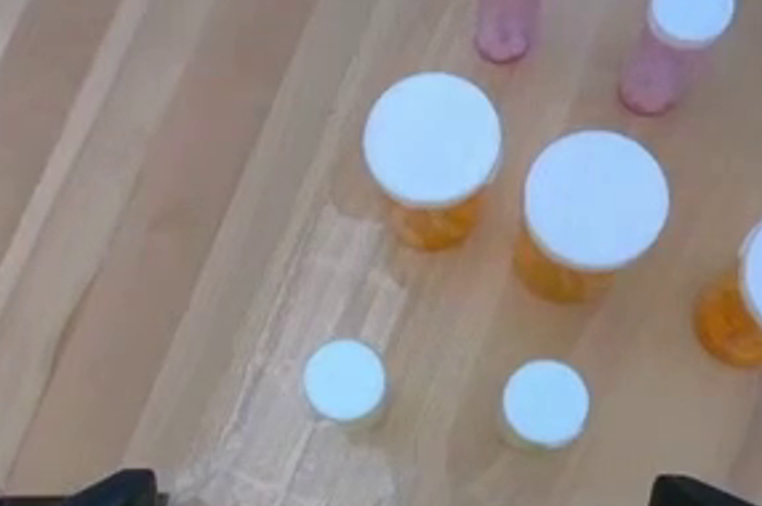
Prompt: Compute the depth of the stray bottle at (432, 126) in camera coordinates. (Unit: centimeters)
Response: 28.6 centimeters

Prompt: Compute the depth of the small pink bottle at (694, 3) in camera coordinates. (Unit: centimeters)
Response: 28.7 centimeters

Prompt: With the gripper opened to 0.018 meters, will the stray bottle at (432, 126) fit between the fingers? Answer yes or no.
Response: no

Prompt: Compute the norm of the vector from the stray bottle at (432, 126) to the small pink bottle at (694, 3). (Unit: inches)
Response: 3.8 inches

